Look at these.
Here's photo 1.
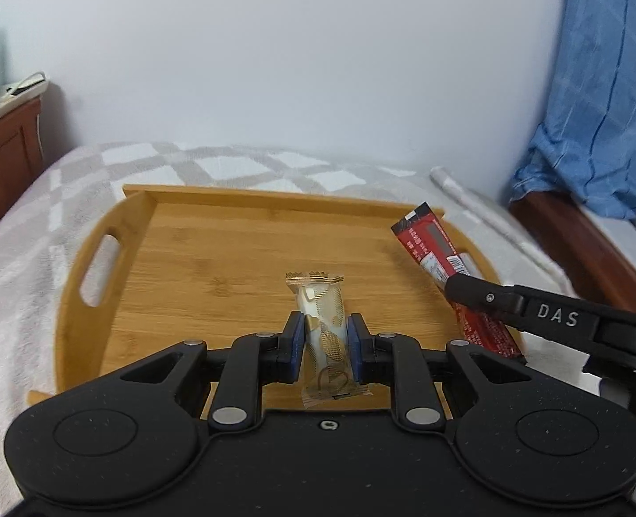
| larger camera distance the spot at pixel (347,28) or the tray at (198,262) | The spot at pixel (347,28). |
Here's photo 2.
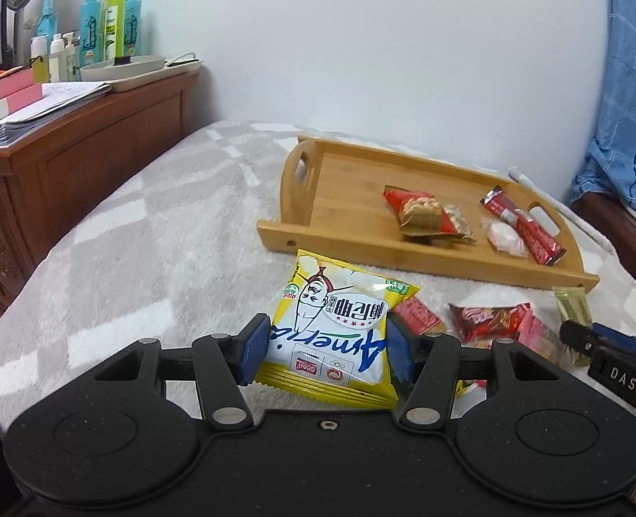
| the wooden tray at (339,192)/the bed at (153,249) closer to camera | The bed. |
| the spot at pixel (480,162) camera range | 27.1 in. |
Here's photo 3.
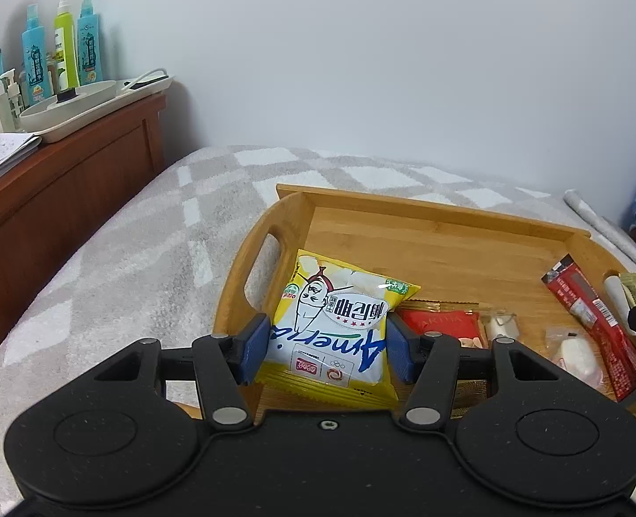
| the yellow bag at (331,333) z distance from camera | 5.8 in. |
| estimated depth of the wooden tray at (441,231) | 12.3 in. |
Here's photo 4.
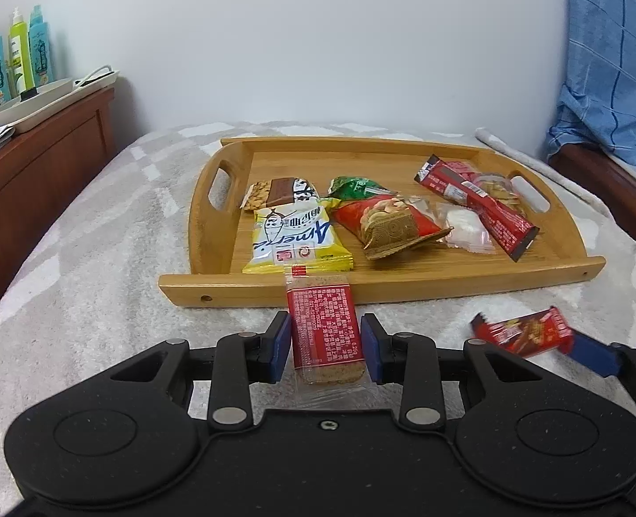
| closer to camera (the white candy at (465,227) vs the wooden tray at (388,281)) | The wooden tray. |
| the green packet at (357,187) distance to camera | 11.3 in. |
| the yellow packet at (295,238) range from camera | 9.2 in. |
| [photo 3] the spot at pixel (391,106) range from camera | 19.2 in. |
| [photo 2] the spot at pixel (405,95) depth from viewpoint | 24.6 in. |
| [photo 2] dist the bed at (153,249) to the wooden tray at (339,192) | 8.4 in. |
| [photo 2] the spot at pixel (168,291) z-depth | 9.7 in. |
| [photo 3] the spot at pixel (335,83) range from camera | 18.9 in. |
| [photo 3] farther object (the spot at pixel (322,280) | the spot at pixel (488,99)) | The spot at pixel (488,99). |
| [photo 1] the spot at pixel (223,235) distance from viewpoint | 12.1 in. |
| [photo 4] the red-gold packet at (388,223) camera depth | 8.6 in. |
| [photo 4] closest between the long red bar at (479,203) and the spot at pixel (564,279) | The spot at pixel (564,279). |
